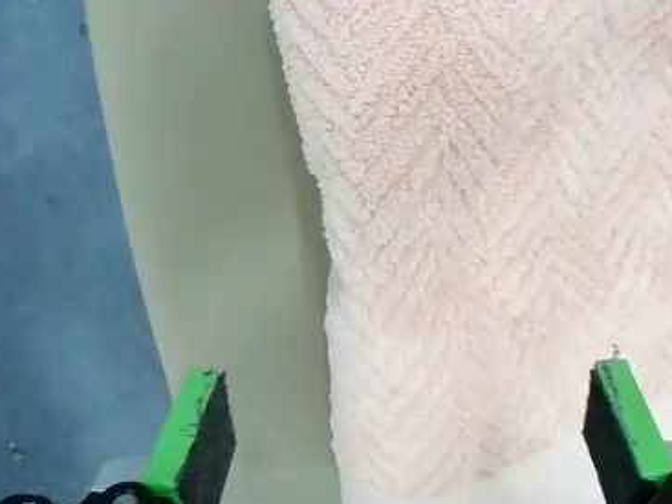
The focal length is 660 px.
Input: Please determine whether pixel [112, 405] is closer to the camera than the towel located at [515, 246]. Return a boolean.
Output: false
